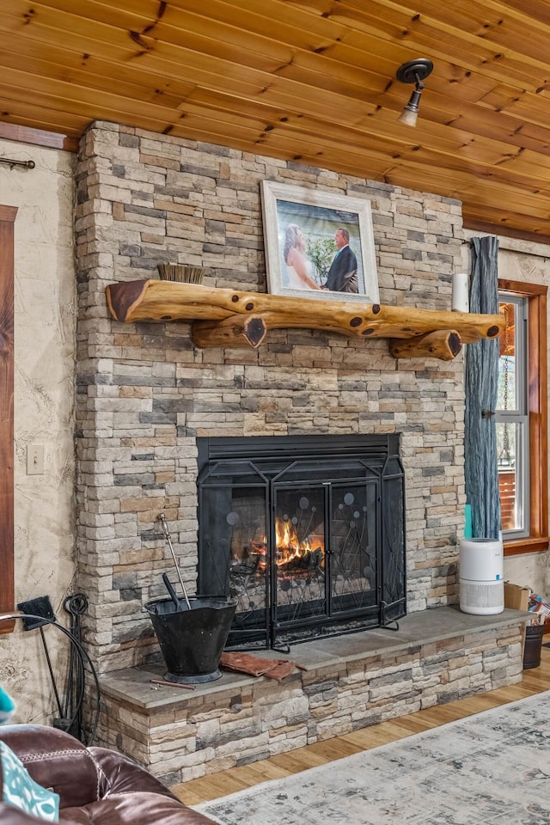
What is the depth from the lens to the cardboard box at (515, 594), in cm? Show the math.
Edge pixels: (517, 584), (517, 610)
True span parallel to the image plane ≈ 15.0 cm
Span in pixels = 610 − 584 = 26 px
Focal length ≈ 810 px
Depth = focal length × true span / span in pixels = 810 × 15.0 / 26 = 467.3 cm
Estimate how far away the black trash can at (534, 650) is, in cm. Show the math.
Edge pixels: (535, 625), (531, 669)
True span parallel to the image plane ≈ 25.4 cm
Span in pixels = √((535 − 531)² + (669 − 625)²) = 44 px
Depth = focal length × true span / span in pixels = 810 × 25.4 / 44 = 467.6 cm
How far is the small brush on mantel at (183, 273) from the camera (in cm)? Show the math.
Edge pixels: (157, 269), (204, 275)
True span parallel to the image plane ≈ 19.9 cm
Span in pixels = √((204 − 157)² + (275 − 269)²) = 47 px
Depth = focal length × true span / span in pixels = 810 × 19.9 / 47 = 343.0 cm
